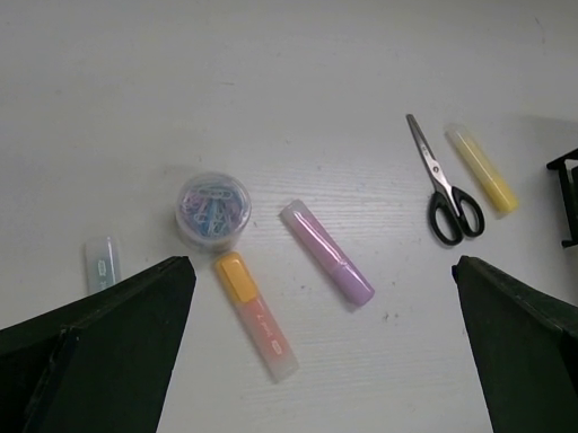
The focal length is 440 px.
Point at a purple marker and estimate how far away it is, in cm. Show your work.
Location: (299, 219)
Edges: (288, 205), (366, 301)
Size in pixels = √((366 − 288)² + (301 − 205)²) = 124 px
Actual size ≈ 11.6 cm
Depth = focal length × actual size / size in pixels = 440 × 11.6 / 124 = 41.2 cm
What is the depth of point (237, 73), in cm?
45.0
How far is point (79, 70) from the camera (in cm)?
39.8
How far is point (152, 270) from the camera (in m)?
0.126
